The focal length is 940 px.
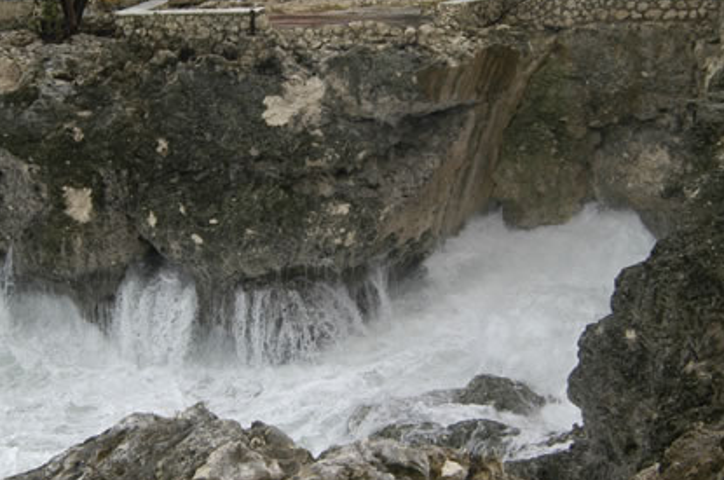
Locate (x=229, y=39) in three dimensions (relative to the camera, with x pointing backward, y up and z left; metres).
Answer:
(-14.83, 3.21, 2.12)

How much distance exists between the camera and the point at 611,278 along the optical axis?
1591 cm

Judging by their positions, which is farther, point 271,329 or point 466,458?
point 271,329

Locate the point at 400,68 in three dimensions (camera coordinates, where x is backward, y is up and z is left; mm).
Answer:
(-14025, 2563, -572)

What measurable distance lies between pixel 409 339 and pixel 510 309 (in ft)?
5.77

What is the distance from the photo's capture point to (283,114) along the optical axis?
14172 millimetres

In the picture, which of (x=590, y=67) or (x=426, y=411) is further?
(x=590, y=67)

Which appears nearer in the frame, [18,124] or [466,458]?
[466,458]

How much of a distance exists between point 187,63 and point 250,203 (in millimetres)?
2449

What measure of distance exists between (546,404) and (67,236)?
7.57 metres

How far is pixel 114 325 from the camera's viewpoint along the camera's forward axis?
14839 millimetres

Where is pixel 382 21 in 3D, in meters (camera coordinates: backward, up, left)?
(-15.29, 3.57, -0.34)

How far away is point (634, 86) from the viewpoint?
1596 cm

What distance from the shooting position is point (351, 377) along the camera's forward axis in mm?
13680

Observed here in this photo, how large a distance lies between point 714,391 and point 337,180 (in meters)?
7.86

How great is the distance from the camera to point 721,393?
7.33 m

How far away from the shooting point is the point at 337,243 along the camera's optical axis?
563 inches

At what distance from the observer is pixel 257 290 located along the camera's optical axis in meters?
14.4

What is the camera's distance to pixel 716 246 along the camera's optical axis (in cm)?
844

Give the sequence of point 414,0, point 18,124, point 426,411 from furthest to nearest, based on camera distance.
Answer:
point 414,0
point 18,124
point 426,411

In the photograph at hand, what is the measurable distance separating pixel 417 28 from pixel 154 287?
19.0 ft

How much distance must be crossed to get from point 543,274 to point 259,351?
518 cm

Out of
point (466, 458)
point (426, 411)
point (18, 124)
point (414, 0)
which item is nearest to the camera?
point (466, 458)
